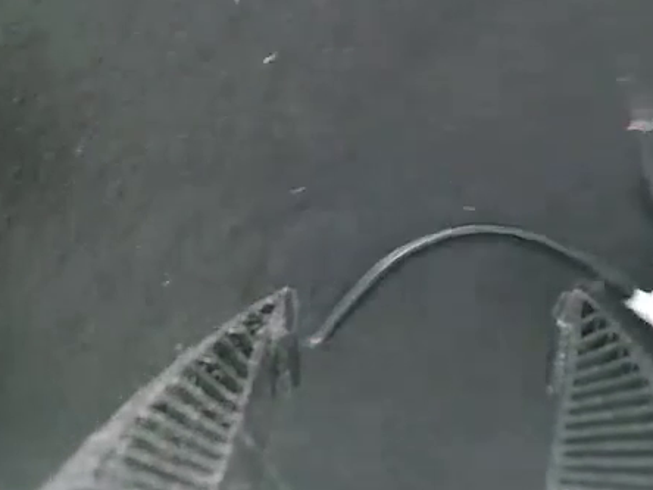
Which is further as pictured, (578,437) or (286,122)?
(286,122)

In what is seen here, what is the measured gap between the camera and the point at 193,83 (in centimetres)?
22.7

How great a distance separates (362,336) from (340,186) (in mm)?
52

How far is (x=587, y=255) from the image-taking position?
9.09 inches

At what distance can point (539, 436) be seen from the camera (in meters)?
0.23

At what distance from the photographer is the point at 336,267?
9.06 inches

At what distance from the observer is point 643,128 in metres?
0.23

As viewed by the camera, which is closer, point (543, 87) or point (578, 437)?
point (578, 437)

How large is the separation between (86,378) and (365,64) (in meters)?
0.14

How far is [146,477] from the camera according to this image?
8.7cm

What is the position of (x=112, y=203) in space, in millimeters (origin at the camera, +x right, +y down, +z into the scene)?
(-72, -14, 228)

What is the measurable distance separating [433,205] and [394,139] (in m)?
0.03

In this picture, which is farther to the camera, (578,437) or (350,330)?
(350,330)

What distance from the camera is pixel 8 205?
22.7 cm

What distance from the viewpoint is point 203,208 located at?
22.8cm

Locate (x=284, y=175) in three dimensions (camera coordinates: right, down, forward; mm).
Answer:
(-14, -24, 228)

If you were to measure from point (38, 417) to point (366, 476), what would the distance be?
0.11 meters

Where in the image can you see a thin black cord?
(453, 234)
